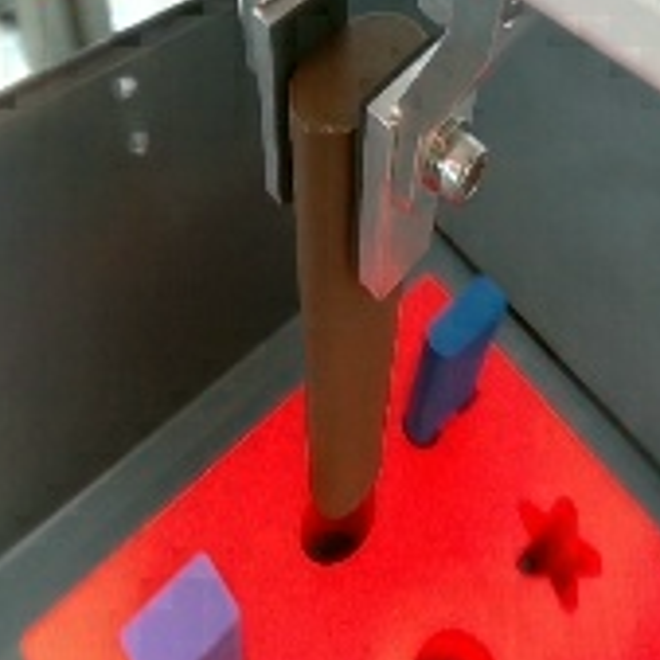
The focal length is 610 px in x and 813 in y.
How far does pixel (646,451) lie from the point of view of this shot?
Approx. 34.1 centimetres.
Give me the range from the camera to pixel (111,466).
Approx. 31.5 centimetres.
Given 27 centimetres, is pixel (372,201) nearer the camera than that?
Yes.
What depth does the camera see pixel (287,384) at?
Approx. 34.8 centimetres.
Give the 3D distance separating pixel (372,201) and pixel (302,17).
Approx. 3.4 centimetres.
